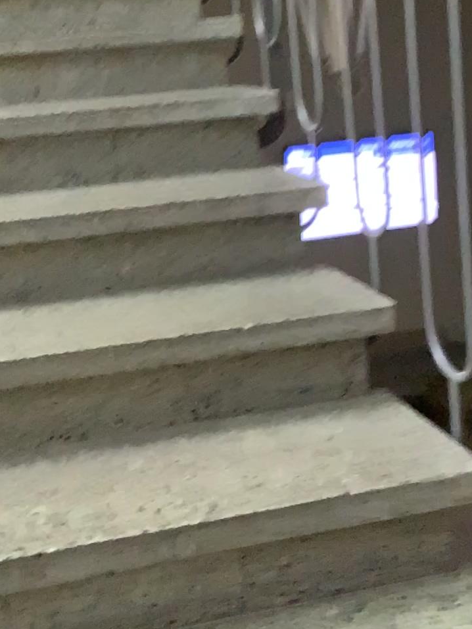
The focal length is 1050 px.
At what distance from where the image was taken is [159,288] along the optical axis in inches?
74.6

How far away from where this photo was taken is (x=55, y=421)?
1637 millimetres

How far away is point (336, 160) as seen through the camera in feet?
5.92

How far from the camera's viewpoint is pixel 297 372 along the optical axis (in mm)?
1734

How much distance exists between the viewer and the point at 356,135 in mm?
1772

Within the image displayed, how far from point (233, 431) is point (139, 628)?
348 millimetres

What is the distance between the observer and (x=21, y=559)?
1342 mm

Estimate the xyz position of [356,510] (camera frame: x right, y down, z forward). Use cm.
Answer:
(16, 26, 145)

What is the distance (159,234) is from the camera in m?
1.92

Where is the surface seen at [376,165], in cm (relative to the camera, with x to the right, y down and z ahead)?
(23, -25, 173)

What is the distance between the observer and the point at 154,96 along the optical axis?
2162 mm

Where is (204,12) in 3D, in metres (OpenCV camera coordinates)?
(-0.08, -0.75, 2.54)

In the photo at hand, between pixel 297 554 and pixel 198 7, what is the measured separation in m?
1.55

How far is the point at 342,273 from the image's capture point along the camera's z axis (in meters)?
1.90
